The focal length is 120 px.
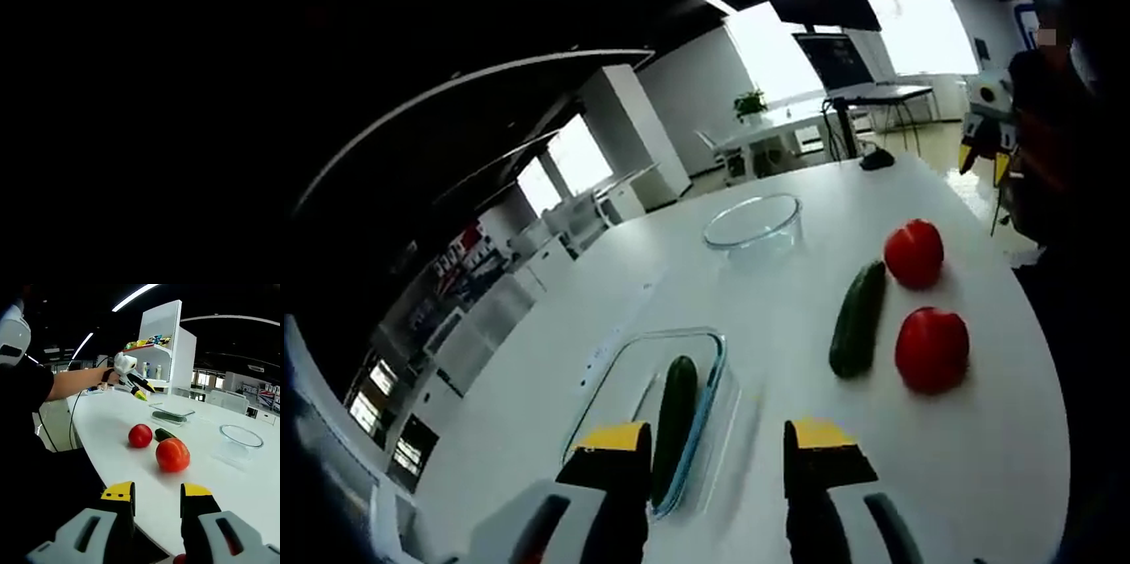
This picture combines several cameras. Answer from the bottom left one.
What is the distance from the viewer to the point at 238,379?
13.819 ft

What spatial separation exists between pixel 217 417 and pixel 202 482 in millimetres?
621

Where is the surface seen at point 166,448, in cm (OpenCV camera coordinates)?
(5.4, 4.9, 24.1)

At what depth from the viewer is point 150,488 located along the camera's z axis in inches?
8.58

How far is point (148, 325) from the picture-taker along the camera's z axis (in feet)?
4.572

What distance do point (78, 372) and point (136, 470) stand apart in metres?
0.396

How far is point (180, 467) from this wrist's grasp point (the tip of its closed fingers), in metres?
0.122

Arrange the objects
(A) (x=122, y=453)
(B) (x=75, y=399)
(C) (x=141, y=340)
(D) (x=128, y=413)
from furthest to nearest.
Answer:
(C) (x=141, y=340)
(B) (x=75, y=399)
(D) (x=128, y=413)
(A) (x=122, y=453)

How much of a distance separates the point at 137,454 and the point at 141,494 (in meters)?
0.130

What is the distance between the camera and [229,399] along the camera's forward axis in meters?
1.018

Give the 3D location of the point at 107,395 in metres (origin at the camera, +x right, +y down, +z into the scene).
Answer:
(-0.310, -0.263, 1.111)

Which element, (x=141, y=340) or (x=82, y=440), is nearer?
(x=82, y=440)

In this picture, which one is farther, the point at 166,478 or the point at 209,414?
the point at 209,414

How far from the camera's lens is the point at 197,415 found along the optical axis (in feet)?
2.302

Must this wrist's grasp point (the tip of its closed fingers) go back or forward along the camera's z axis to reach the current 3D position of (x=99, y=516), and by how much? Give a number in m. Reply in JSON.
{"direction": "back", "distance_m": 0.068}

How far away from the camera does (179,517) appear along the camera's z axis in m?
0.153

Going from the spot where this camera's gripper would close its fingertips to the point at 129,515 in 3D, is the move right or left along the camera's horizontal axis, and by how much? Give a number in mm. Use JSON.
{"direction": "left", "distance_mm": 41}

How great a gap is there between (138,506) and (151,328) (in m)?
1.921

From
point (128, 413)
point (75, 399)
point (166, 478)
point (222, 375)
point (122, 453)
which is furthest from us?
point (222, 375)

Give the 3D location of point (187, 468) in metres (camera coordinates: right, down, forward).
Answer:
(0.112, 0.110, 0.271)

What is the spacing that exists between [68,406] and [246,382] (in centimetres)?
663.0

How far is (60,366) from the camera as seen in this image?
5.518 m

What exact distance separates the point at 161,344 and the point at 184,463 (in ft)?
4.569

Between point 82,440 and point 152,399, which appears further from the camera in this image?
point 152,399

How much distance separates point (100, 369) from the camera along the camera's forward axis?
446 mm

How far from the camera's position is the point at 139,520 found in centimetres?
15.1

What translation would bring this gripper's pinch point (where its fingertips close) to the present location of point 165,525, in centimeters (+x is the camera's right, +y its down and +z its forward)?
(0.1, 10.4, 1.7)
